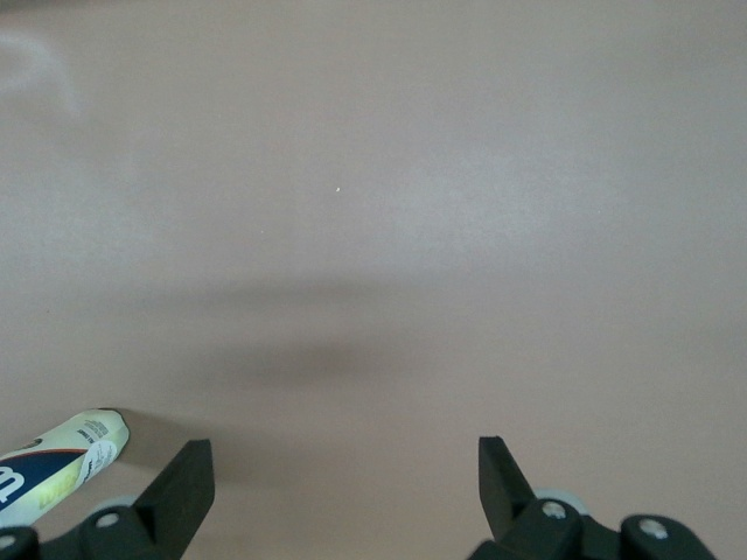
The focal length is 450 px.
- How far sideways must you move the gripper to be aligned with the can located at (x=53, y=467)?
- Left by 31.1 centimetres.
- How far forward must the end effector still travel before its fingertips draw level with the can located at (x=53, y=467)?
- 27.2 centimetres.
